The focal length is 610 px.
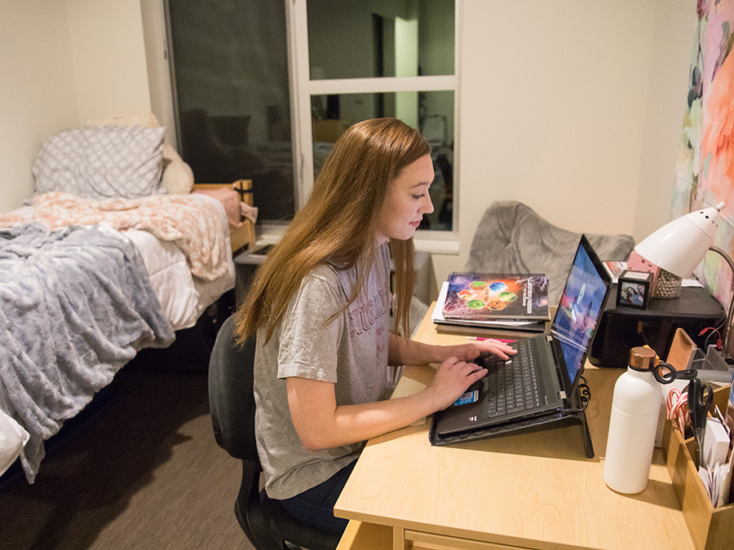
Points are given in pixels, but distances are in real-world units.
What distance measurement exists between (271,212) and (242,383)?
2.52 m

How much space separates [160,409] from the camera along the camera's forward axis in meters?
2.53

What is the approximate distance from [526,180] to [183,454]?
192 centimetres

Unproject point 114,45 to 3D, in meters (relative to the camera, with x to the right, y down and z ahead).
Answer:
(-1.39, -1.27, 3.27)

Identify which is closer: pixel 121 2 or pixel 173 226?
pixel 173 226

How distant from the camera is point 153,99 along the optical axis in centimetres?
335

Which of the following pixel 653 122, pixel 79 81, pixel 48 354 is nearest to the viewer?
pixel 48 354

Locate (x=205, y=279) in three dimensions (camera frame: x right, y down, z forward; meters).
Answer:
(-0.73, 0.02, 2.71)

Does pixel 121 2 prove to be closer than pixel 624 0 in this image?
No

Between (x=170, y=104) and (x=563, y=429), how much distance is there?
10.2 ft

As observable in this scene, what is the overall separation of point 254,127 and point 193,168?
47cm

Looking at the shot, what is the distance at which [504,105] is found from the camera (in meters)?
2.83

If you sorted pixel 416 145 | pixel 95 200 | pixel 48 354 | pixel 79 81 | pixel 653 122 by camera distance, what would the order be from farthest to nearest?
pixel 79 81
pixel 95 200
pixel 653 122
pixel 48 354
pixel 416 145

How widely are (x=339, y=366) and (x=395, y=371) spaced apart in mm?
840

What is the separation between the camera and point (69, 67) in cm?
337

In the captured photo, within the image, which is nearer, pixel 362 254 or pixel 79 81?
pixel 362 254

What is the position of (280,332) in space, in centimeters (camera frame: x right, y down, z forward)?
(-15, 10, 103)

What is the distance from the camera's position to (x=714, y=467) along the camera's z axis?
79cm

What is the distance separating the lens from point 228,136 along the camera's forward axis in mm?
3481

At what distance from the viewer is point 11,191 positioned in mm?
3020

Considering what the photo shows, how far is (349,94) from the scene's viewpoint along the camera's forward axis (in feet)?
10.6

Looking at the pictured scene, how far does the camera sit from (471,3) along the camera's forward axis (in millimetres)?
2768

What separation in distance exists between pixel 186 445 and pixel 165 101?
207 cm
